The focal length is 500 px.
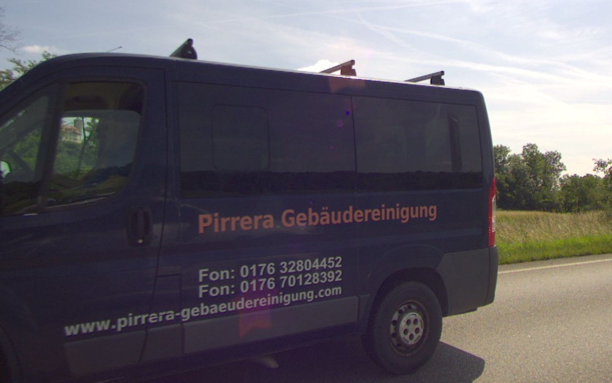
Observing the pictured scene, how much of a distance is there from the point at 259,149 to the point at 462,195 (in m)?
1.66

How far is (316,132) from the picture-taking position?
3.33 meters

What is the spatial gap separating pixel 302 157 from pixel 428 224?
1.14 metres

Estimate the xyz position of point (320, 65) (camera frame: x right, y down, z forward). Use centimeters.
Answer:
(10, -88, 361)

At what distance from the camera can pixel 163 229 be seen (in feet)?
9.39

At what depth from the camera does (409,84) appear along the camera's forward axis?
463 cm

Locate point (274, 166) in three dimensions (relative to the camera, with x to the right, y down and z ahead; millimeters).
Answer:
(-228, -173, 3566)

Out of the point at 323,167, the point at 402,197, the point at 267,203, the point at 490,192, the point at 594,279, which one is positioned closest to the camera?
the point at 267,203

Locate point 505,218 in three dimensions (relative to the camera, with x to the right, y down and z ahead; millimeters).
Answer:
(1733, 229, 4290)

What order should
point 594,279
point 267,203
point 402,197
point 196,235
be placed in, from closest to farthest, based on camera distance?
point 196,235
point 267,203
point 402,197
point 594,279

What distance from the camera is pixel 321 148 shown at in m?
3.40

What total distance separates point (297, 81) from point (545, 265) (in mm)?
2919

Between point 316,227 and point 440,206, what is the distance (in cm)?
113

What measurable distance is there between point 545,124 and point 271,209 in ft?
9.65

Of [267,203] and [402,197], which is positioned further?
[402,197]

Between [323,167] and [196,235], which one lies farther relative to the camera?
[323,167]

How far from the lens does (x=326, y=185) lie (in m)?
3.23

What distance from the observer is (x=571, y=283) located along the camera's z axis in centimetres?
682

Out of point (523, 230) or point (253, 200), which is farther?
point (523, 230)

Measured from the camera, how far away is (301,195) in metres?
3.30

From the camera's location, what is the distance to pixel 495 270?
166 inches

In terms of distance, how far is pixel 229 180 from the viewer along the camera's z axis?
310 cm

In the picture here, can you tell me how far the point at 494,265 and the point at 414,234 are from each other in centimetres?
129
